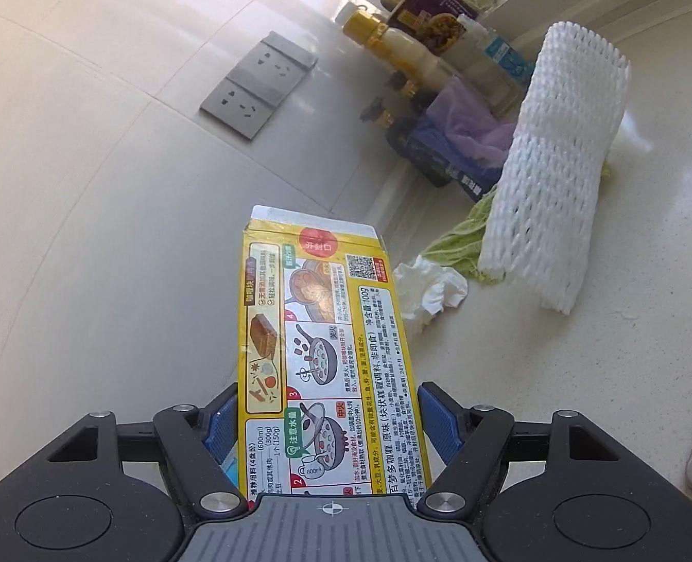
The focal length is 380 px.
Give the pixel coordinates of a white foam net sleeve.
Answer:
[554,169]

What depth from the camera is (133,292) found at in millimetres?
432

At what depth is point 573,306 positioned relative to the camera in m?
0.227

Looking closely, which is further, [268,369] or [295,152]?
[295,152]

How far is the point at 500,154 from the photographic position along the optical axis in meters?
0.414

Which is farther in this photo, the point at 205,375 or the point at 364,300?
the point at 205,375

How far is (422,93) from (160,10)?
0.426 meters

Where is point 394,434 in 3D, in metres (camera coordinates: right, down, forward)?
(0.015, 0.047, 0.112)

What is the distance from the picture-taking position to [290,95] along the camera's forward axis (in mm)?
510

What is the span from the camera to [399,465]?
10.7cm

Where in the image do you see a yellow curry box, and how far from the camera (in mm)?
(328, 349), 121 mm

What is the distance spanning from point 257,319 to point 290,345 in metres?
0.013

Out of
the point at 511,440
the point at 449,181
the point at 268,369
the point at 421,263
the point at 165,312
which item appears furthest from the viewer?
the point at 449,181

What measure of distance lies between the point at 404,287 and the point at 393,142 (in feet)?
0.873

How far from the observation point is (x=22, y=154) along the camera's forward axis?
36.8cm

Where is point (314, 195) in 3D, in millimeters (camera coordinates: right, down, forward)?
(-42, -118, 521)

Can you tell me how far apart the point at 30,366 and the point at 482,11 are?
819 mm

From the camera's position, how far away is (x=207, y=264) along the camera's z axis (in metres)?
0.468

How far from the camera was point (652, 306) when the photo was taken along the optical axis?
0.171m
